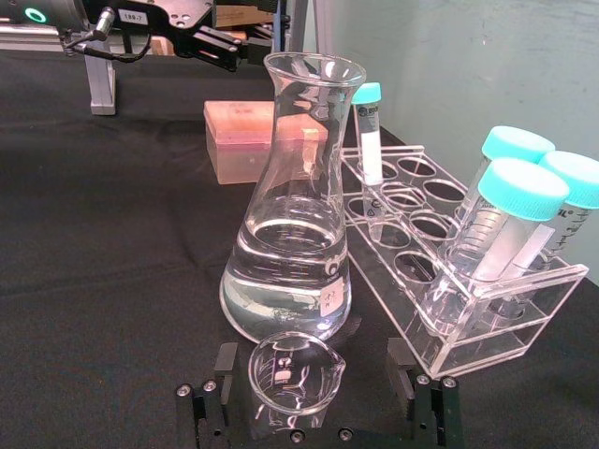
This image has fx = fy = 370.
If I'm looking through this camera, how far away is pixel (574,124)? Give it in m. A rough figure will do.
Roughly 0.63 m from the viewpoint.
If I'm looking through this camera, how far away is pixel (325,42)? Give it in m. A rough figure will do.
Roughly 0.53 m from the viewpoint.
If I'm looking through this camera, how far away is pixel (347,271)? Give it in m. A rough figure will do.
Roughly 0.22 m from the viewpoint.
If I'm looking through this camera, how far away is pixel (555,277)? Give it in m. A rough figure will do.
Roughly 0.19 m from the viewpoint.
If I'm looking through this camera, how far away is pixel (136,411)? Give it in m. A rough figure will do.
Roughly 0.18 m from the viewpoint.
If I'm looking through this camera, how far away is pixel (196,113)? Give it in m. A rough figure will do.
Roughly 0.49 m from the viewpoint.
